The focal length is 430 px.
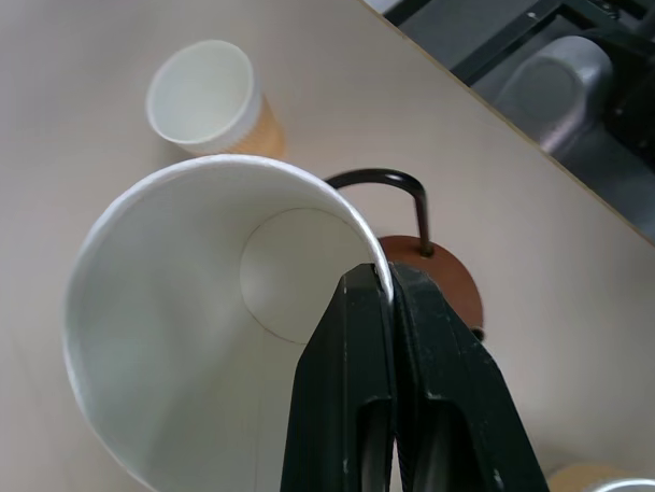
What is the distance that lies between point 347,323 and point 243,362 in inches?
3.50

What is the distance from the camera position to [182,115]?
25.5 centimetres

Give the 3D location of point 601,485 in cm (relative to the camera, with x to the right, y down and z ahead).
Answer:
(11.0, 9.6, 16.6)

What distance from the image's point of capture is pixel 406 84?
0.316 metres

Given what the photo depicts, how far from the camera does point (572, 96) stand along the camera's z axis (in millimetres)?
380

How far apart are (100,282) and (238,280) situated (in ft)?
0.227

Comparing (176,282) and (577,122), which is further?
(577,122)

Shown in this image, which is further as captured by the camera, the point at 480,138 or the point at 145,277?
the point at 480,138

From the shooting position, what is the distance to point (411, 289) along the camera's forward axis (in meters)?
0.077

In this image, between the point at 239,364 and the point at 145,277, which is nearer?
the point at 145,277

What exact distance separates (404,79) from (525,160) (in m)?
0.107

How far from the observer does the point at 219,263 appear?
0.480ft

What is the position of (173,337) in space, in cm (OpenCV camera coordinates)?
(-4.5, 2.7, 12.4)

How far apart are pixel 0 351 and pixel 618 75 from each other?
1.881 ft

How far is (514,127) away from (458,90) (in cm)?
4.9

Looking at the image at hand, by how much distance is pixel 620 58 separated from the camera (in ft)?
1.182

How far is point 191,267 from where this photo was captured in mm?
132

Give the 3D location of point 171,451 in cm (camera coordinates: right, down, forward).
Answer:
(-3.6, 4.8, 9.8)

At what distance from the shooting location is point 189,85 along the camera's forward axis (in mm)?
255

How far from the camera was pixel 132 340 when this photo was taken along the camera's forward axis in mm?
105

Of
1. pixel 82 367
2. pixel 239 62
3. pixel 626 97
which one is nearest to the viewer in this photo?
pixel 82 367

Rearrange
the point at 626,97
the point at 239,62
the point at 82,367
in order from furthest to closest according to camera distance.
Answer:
the point at 626,97, the point at 239,62, the point at 82,367

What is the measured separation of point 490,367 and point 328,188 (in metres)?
0.042
